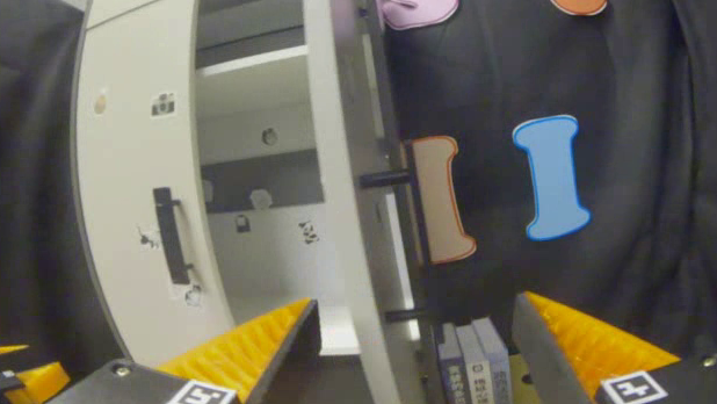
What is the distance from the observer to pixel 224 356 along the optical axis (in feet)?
0.359

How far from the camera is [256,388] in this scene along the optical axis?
95mm

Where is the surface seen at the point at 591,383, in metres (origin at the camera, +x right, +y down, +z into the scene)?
(0.062, 0.062, 0.079)

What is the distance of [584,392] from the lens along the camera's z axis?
0.248 feet

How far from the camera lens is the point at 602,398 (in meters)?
0.068

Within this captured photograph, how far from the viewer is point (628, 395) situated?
63 mm

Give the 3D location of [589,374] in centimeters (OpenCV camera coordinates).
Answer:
(6.4, 6.1, 8.4)

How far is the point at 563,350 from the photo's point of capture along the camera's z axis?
10.0cm

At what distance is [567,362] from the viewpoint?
92mm

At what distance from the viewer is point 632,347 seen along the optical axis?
8.7 cm

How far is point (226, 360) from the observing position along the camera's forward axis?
0.352 feet
